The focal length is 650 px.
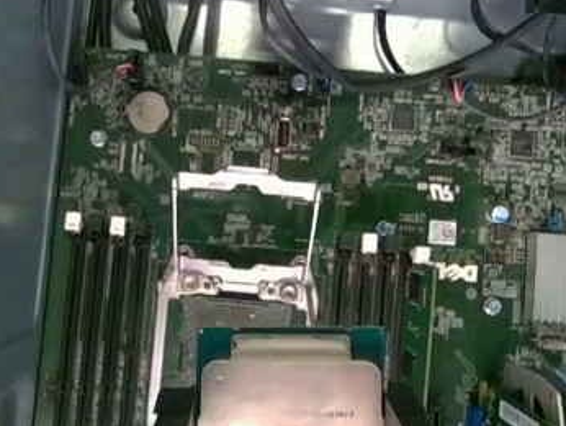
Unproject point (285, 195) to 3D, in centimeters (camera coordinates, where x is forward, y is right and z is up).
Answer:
(31.3, 0.1, 0.9)

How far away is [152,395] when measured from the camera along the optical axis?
0.310 meters

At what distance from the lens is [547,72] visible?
30.8cm

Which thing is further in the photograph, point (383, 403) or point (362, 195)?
point (362, 195)

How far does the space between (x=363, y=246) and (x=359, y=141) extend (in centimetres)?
5.2

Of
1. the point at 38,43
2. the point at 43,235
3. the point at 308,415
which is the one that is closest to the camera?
the point at 308,415

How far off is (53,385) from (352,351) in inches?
7.88

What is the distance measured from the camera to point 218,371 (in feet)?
0.499

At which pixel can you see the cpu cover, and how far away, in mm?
(242, 220), 312 mm

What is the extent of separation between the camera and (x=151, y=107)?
0.304 metres

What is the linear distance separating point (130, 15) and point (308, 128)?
0.110 m

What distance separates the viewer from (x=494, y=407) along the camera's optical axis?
11.64 inches

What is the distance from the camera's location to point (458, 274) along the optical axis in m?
0.317

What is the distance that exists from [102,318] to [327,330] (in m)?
0.175

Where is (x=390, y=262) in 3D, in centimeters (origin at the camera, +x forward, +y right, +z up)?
(30.6, 4.9, -2.3)

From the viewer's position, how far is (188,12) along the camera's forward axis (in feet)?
1.061

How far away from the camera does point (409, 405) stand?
14.5cm

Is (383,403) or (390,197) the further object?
(390,197)
